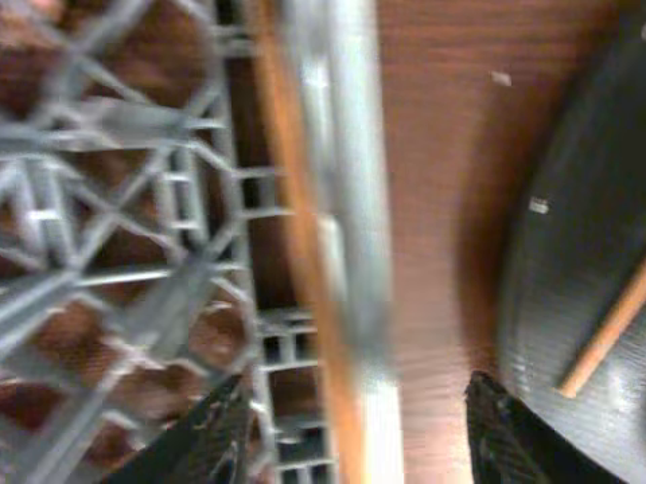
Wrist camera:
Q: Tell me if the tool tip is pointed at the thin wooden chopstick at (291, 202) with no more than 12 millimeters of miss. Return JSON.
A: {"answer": false}
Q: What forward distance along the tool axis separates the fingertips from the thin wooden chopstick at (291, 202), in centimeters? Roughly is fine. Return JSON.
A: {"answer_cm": 10}
